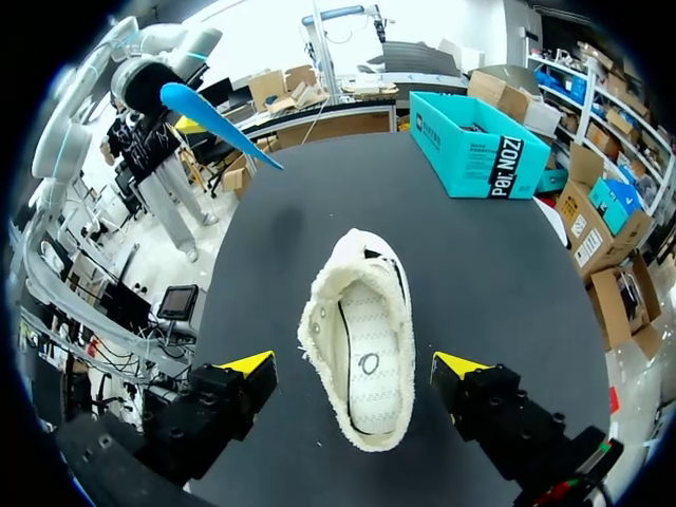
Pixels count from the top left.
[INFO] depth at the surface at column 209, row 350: 27.2 centimeters
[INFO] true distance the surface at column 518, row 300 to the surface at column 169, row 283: 216.9 centimeters
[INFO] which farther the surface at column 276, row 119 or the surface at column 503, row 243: the surface at column 276, row 119
